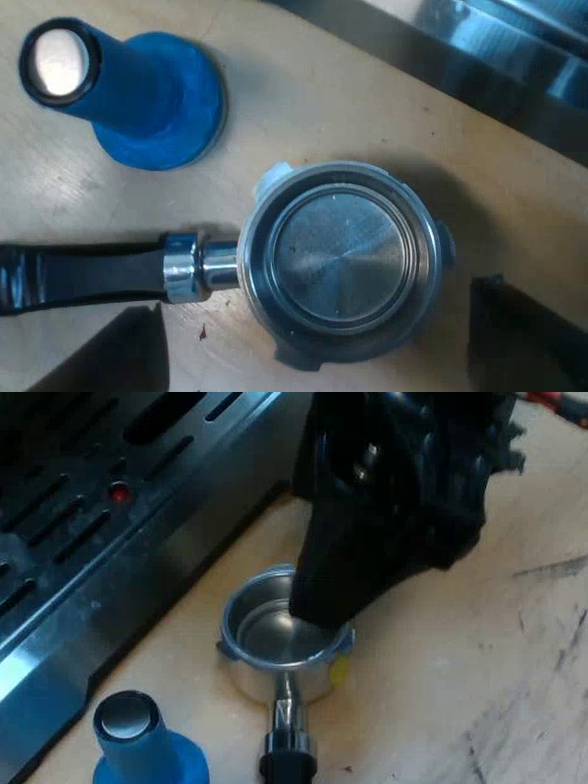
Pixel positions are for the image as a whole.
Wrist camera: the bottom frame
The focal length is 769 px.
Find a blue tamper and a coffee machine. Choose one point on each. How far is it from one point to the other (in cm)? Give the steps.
Blue tamper: at (149, 762), depth: about 30.4 cm
Coffee machine: at (34, 541), depth: about 34.9 cm
Offset across the image: about 11.4 cm
Depth offset = 34.9 - 30.4 = 4.5 cm
Distance = sqrt(offset across the image^2 + depth offset^2) = sqrt(11.4^2 + 4.5^2) = 12.3 cm
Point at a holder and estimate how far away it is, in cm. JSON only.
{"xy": [284, 737], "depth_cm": 34.0}
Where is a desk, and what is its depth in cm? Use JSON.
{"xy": [519, 704], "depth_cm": 37.9}
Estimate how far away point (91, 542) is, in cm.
34.9
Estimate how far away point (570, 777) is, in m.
0.36
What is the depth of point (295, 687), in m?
0.35
